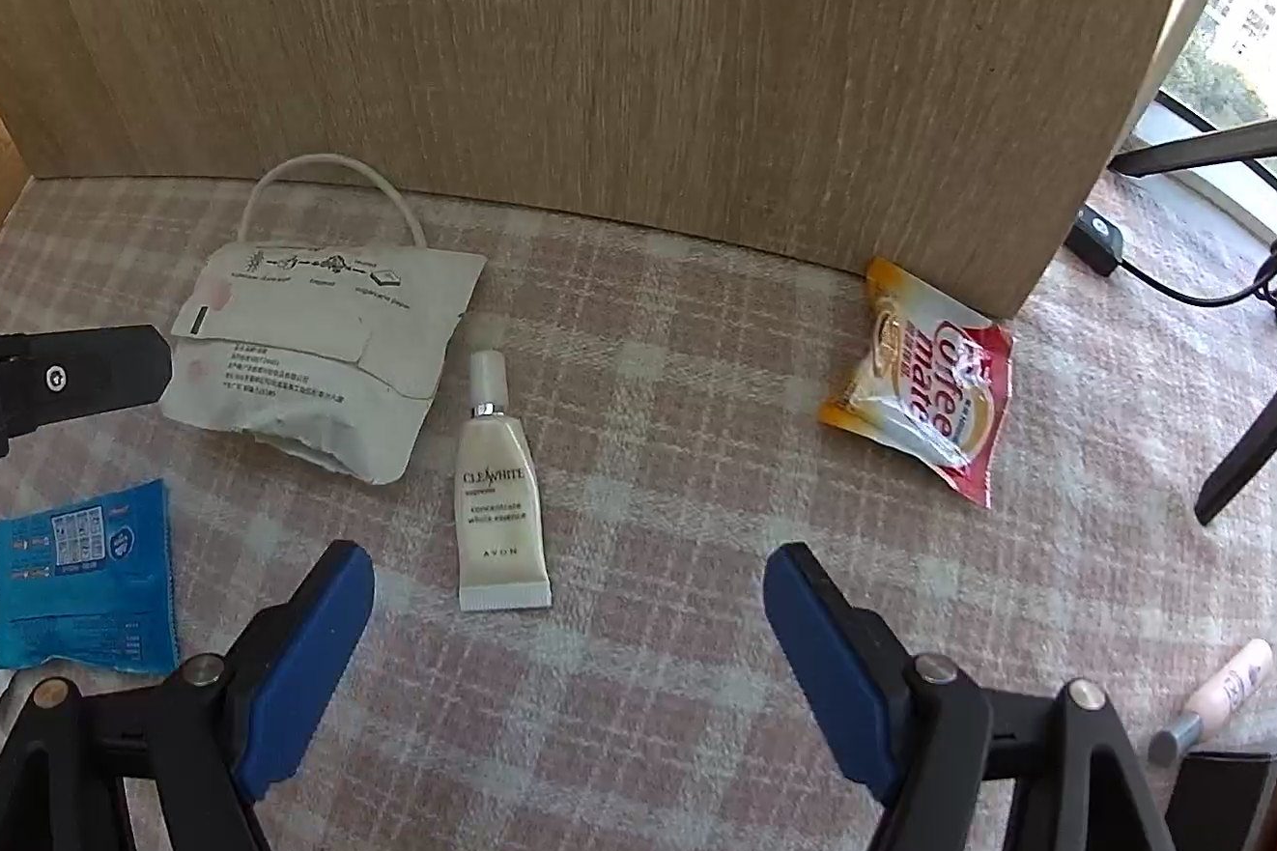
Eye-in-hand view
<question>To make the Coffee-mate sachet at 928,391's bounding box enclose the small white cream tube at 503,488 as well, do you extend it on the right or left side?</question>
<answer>left</answer>
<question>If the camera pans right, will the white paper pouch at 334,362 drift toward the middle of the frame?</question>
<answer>no</answer>
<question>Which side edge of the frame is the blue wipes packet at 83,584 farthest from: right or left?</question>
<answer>right</answer>
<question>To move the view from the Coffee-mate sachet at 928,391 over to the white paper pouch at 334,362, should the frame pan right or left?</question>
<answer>left</answer>
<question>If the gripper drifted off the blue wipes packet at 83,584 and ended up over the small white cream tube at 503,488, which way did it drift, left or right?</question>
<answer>right</answer>
